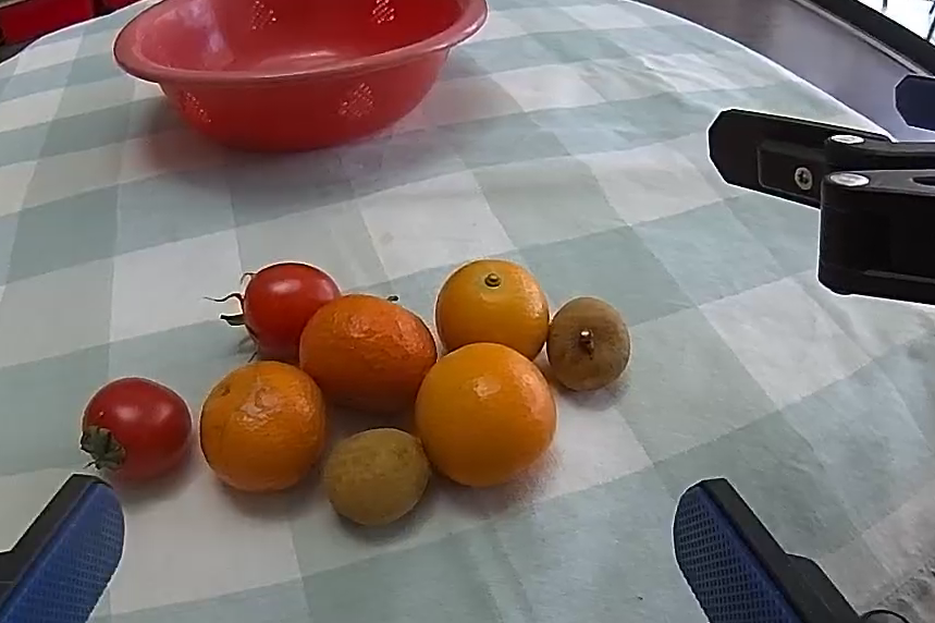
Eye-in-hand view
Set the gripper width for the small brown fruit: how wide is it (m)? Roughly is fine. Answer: 0.03
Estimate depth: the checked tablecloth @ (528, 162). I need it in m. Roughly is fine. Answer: 0.30
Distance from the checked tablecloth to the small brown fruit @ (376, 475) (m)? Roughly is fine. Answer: 0.19
